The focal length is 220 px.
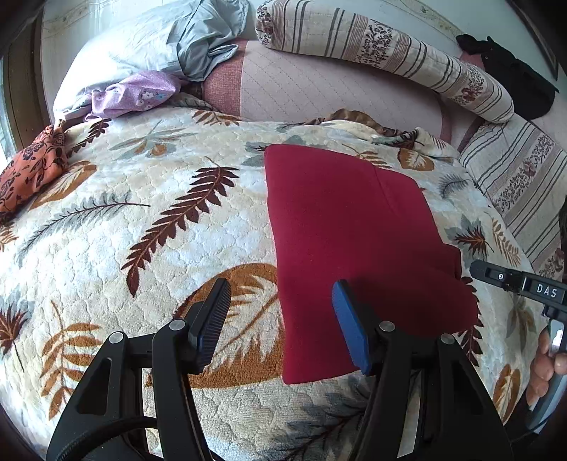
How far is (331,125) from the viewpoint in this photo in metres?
0.473

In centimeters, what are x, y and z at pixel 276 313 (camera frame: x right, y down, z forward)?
(-0.4, 7.2, 18.4)

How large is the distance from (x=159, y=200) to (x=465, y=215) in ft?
1.778

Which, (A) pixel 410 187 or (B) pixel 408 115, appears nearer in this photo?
(A) pixel 410 187

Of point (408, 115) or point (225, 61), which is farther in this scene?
point (408, 115)

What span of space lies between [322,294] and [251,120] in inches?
17.95

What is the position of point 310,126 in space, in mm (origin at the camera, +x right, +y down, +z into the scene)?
(68, -240, 451)

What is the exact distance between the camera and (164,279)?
185mm

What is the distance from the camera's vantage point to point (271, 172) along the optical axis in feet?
0.781

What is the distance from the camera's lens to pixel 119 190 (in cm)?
24.5

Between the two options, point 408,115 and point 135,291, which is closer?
point 135,291

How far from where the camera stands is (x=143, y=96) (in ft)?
1.084

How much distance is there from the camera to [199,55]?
1.187 feet

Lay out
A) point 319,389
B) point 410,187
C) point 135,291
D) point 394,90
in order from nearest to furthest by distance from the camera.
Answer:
point 319,389 → point 135,291 → point 410,187 → point 394,90

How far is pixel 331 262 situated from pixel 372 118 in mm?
505

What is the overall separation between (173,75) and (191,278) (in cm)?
48.2

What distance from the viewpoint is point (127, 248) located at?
0.194 metres

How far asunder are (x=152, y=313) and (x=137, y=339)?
110 mm

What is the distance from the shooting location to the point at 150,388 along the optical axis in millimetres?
115

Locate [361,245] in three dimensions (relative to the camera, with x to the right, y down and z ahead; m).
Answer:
(0.066, 0.011, 0.169)

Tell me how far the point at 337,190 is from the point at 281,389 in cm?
18.9

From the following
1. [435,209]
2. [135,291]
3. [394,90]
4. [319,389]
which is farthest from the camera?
[394,90]

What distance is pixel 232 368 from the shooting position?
0.471 feet
